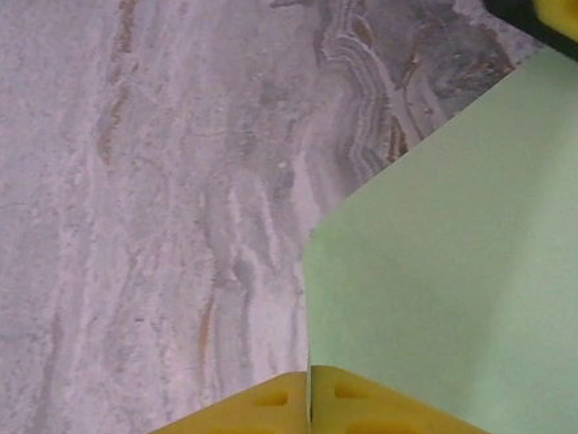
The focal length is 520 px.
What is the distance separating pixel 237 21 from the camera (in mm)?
206

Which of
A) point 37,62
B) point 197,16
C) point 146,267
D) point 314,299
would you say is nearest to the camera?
point 314,299

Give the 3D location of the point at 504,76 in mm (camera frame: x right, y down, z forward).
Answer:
(67, -44, 156)

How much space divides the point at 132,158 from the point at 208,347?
81mm

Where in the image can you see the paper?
[541,279]

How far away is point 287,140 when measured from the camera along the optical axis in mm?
175

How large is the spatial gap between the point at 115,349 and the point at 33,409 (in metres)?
0.033

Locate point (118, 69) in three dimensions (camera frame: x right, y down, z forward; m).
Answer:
(-0.073, -0.063, 0.220)

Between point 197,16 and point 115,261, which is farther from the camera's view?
point 197,16

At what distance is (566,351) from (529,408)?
0.015 metres

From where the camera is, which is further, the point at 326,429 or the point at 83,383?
the point at 83,383

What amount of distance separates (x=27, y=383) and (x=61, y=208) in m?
0.064

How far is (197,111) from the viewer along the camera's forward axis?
0.637 ft

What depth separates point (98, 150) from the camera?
0.204 metres

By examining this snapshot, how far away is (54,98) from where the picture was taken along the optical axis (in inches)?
8.92

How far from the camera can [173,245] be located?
0.572 ft

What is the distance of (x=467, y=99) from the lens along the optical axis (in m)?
0.157

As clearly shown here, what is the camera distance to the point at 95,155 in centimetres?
20.4
